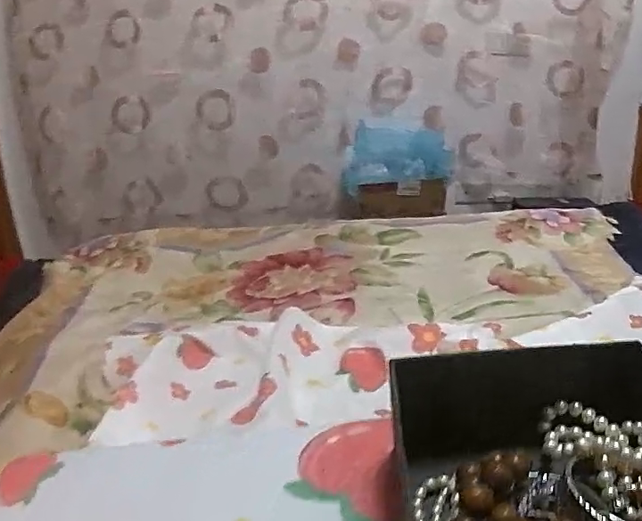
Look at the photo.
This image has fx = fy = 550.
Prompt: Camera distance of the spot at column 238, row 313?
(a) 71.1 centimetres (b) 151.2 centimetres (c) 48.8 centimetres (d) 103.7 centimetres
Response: (d) 103.7 centimetres

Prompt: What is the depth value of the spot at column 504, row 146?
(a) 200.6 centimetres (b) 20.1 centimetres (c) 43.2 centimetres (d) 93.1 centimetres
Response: (a) 200.6 centimetres

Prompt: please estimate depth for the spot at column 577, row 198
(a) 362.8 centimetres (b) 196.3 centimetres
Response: (b) 196.3 centimetres

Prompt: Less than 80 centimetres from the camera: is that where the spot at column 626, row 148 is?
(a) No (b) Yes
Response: (a) No

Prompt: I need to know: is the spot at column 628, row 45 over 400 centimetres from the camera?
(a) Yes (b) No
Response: (b) No

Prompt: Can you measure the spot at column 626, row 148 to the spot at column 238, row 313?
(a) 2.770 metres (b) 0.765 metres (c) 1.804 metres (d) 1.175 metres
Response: (c) 1.804 metres

